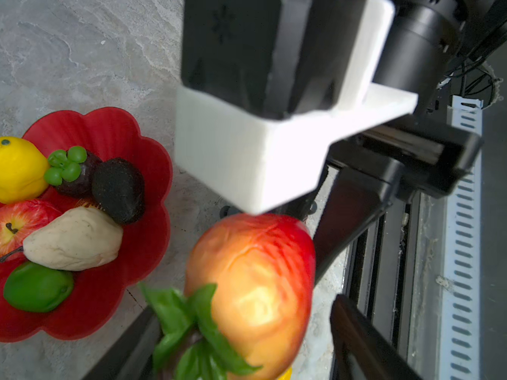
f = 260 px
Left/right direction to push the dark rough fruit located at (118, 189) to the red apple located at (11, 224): left.
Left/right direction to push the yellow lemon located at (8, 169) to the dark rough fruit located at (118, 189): right.
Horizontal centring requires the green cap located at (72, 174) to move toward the right.
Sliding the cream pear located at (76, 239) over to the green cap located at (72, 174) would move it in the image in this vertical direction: up.
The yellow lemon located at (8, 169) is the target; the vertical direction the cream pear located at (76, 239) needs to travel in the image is up.
